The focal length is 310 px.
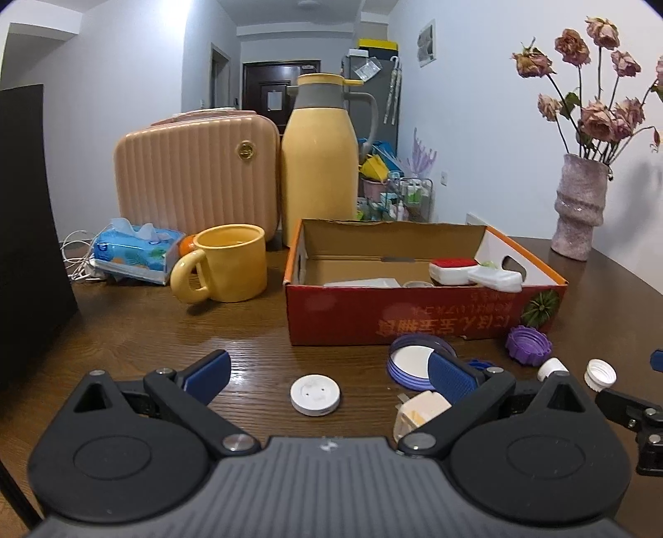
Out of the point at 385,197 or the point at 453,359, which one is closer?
the point at 453,359

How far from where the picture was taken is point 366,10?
2.64m

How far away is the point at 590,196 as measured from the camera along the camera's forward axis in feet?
1.59

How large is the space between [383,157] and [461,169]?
1046mm

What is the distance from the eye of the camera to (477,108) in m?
1.32

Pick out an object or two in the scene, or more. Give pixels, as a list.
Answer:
- brush (474, 271)

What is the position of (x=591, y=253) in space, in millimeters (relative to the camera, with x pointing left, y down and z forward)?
(-711, -61, 619)

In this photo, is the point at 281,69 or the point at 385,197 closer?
the point at 385,197

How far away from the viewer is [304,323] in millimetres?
294

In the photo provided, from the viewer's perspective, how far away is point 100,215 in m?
2.45

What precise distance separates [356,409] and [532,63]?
0.56m

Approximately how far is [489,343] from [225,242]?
1.218 ft

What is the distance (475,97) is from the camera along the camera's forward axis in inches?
51.68

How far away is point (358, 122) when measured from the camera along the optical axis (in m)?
2.75

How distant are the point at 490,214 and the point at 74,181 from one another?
3.59m

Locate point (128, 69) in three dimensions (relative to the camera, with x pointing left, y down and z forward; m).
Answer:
(1.839, -1.886, 1.889)

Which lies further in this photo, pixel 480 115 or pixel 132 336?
pixel 480 115

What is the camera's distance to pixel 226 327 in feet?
1.10
